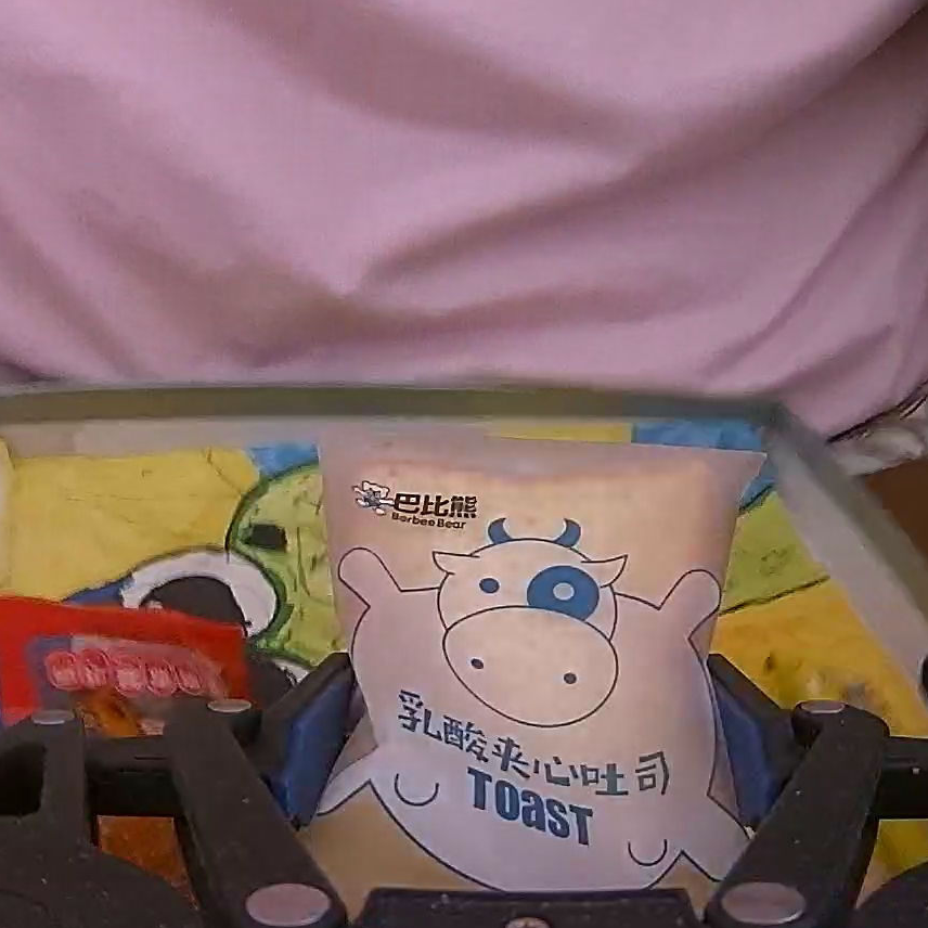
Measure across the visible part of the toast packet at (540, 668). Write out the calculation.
Physical size ≈ 6.0 cm
Opposite edges: (352, 663), (706, 673)
Size in pixels = √((706 - 352)² + (673 - 663)²) = 354 px
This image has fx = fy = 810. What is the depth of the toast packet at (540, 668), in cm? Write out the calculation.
Depth = focal length × physical size / size in pixels = 810 × 6.0 / 354 = 13.7 cm
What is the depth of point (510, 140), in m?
0.274
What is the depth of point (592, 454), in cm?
15.6
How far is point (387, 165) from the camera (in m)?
0.263
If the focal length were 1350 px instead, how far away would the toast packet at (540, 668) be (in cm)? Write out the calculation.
Depth = focal length × physical size / size in pixels = 1350 × 6.0 / 354 = 22.9 cm
